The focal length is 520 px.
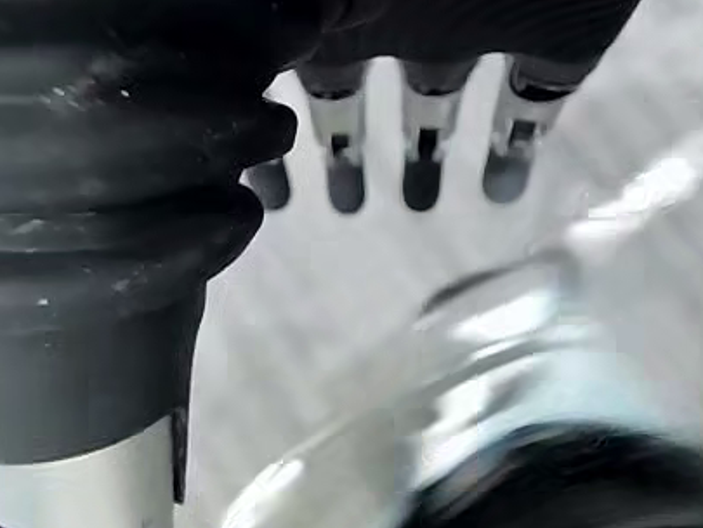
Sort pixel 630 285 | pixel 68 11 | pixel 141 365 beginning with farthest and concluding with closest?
1. pixel 630 285
2. pixel 141 365
3. pixel 68 11

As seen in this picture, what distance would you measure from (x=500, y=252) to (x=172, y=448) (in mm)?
544

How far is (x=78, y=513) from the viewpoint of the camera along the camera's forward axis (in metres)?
0.07

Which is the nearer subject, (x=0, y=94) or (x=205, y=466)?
(x=0, y=94)

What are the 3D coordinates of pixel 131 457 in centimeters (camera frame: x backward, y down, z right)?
(-7.2, 2.6, -3.0)

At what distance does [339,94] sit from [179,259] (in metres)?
0.08

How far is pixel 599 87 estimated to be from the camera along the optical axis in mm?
568

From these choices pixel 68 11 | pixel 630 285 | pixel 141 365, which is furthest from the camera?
pixel 630 285

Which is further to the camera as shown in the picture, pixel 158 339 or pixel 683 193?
pixel 683 193

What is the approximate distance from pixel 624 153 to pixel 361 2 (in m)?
0.58

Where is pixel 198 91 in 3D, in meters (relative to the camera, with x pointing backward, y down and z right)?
(-0.057, -0.019, -0.016)

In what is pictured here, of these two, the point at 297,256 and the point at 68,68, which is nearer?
the point at 68,68

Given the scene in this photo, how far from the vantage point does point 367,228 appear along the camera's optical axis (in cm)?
61.5

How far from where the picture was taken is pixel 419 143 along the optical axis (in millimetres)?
168

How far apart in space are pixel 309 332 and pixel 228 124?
55.9 cm

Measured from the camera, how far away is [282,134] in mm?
73

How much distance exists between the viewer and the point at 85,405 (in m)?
0.06

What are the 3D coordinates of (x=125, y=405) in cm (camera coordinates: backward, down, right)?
(-6.8, 1.8, -2.9)

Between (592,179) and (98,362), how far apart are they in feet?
1.97

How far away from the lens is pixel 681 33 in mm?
559

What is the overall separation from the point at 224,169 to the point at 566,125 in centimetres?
58.5

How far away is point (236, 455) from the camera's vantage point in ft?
1.96

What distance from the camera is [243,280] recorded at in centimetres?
63.1
